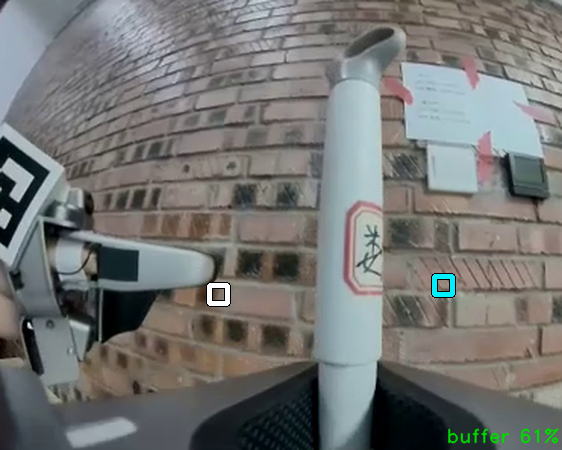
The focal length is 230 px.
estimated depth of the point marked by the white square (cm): 39.7
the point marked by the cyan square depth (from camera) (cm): 27.9
